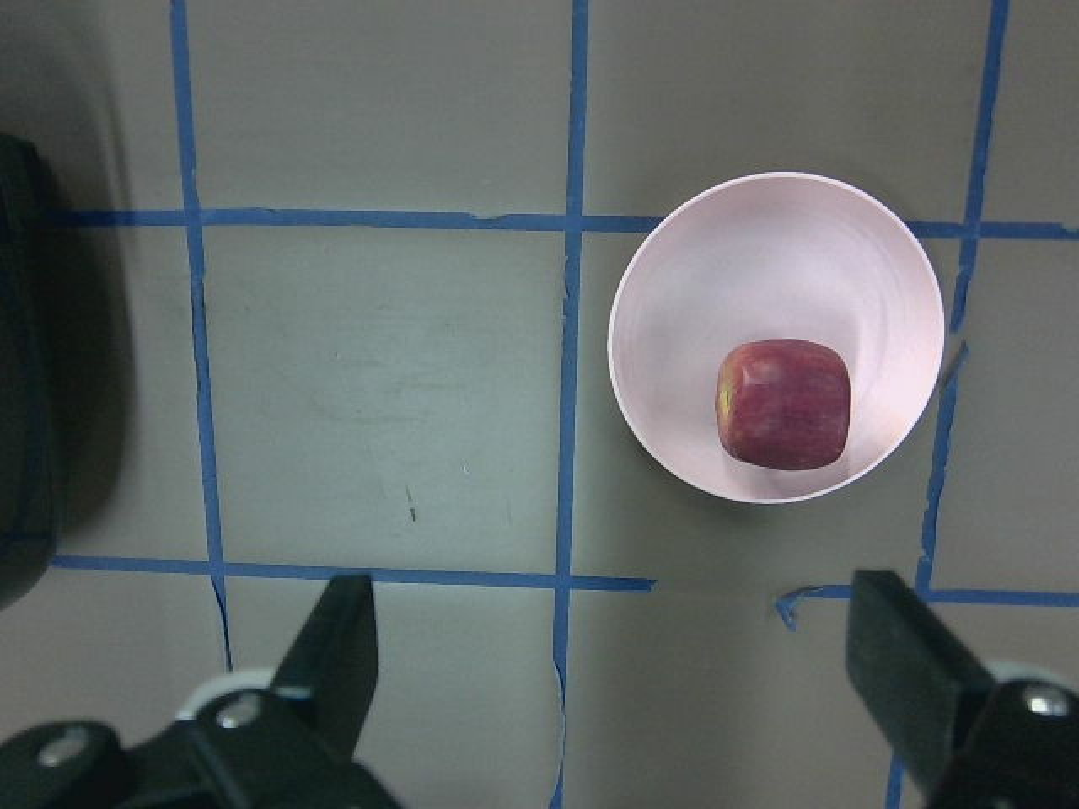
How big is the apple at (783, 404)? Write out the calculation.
Physical span: about 7.2 cm
Opposite edges: (715, 404), (848, 404)
Span in pixels = 848 - 715 = 133 px
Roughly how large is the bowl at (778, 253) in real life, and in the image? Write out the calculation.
Physical span: about 19.3 cm
Opposite edges: (609, 337), (943, 337)
Span in pixels = 943 - 609 = 334 px
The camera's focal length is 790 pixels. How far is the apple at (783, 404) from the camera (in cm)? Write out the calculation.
Depth = focal length * physical span / span in pixels = 790 * 7.2 / 133 = 42.8 cm
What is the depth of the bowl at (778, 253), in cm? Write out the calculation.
Depth = focal length * physical span / span in pixels = 790 * 19.3 / 334 = 45.6 cm
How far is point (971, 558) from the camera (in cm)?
51.2
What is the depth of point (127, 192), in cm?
48.6
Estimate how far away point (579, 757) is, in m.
0.555
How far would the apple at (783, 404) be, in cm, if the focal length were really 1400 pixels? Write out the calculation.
Depth = focal length * physical span / span in pixels = 1400 * 7.2 / 133 = 75.8 cm
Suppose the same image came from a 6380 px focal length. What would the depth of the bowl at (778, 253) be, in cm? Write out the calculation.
Depth = focal length * physical span / span in pixels = 6380 * 19.3 / 334 = 368.7 cm
